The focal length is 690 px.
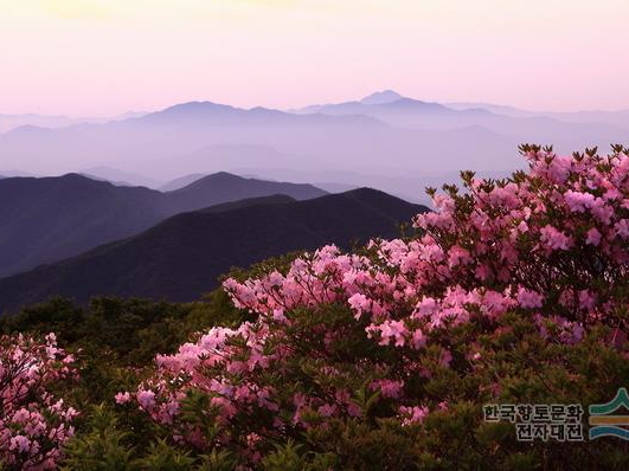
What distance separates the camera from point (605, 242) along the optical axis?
20.7 feet

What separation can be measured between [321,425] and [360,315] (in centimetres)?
181

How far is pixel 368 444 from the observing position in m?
4.62

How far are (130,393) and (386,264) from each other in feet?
11.2

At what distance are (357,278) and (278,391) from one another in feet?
6.68

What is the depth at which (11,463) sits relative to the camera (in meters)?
6.09

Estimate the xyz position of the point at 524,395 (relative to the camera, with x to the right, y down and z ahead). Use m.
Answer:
(1.34, 1.02, 4.42)

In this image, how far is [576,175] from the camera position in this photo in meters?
6.91

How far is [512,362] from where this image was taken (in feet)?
17.0

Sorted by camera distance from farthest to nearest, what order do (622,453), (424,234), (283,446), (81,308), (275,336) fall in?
(81,308)
(424,234)
(275,336)
(283,446)
(622,453)

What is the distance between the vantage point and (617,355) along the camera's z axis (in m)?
4.37

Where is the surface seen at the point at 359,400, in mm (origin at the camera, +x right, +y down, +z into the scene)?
(330, 1212, 5071)

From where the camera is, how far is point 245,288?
8061 millimetres

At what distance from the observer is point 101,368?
11.5 m

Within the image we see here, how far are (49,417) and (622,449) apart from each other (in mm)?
4888

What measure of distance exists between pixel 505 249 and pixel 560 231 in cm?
59

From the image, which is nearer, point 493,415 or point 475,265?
point 493,415

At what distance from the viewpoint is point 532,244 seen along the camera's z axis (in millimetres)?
6354

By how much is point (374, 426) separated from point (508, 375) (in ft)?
4.71

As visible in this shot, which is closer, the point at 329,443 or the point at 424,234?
the point at 329,443

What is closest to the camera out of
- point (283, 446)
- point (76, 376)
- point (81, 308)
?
point (283, 446)

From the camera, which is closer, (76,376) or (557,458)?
(557,458)

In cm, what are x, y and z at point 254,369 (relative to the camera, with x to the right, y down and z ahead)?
(-55, 122, 627)
